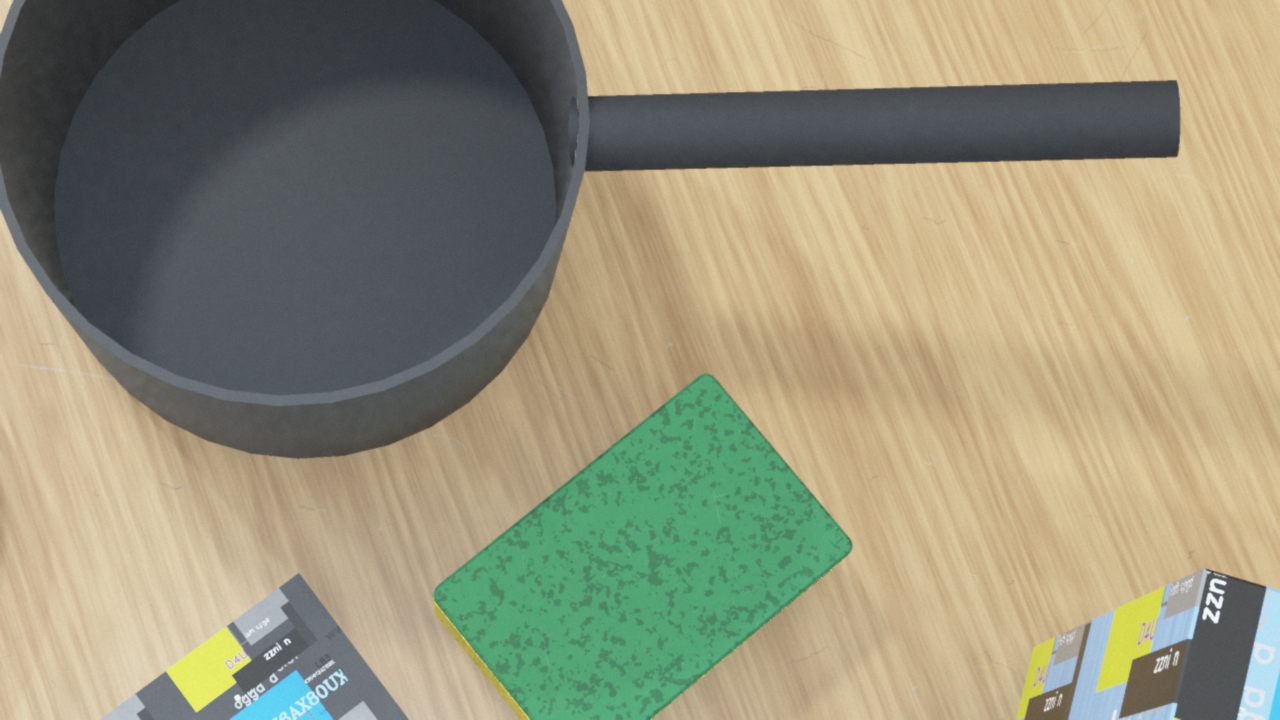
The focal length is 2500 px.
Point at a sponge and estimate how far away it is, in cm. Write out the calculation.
Position in the image: (642, 567)
Edges: (497, 690), (783, 459)
Apparent span = √((783 − 497)² + (690 − 459)²) = 368 px
Actual span ≈ 11.0 cm
Depth = focal length × actual span / apparent span = 2500 × 11.0 / 368 = 74.7 cm
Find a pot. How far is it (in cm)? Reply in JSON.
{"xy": [393, 188], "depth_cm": 80.1}
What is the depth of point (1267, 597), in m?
0.61
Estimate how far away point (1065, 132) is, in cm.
70.2
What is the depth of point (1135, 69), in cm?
83.4
